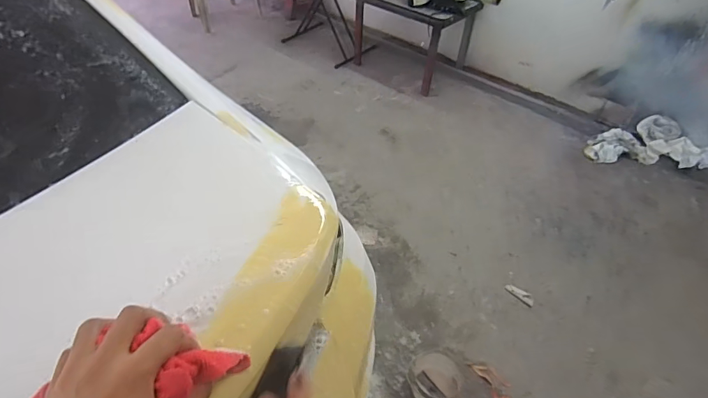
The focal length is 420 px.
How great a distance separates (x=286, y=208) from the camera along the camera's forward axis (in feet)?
1.734

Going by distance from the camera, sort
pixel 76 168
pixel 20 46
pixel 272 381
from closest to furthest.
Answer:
pixel 272 381
pixel 76 168
pixel 20 46

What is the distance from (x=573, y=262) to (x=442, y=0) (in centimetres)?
172.9

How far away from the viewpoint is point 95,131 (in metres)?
0.591

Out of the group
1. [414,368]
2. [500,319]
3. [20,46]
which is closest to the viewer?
[20,46]

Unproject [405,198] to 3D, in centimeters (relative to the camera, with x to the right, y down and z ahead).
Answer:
(26.9, -0.2, 220.1)

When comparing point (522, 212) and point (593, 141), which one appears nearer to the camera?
point (522, 212)

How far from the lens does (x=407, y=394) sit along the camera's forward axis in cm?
147.5

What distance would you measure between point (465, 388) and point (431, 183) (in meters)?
1.052

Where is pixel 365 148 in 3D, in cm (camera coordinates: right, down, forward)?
(6.4, -28.6, 240.0)

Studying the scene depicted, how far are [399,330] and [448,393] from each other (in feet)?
0.955

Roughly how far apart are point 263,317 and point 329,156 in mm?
2146

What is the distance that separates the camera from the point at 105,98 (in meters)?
0.622

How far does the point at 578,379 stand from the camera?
1.502 meters

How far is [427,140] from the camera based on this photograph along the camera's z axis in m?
2.465

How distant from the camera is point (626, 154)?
96.75 inches

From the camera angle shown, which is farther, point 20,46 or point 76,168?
point 20,46

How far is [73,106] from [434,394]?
4.412ft

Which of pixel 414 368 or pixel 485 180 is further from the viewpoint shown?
pixel 485 180

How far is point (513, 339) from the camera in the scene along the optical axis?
1656mm

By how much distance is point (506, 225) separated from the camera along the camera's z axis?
2051 millimetres

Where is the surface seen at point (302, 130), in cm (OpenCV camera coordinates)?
(-31.8, -42.5, 260.4)

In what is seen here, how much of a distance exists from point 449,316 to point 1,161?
153.4cm
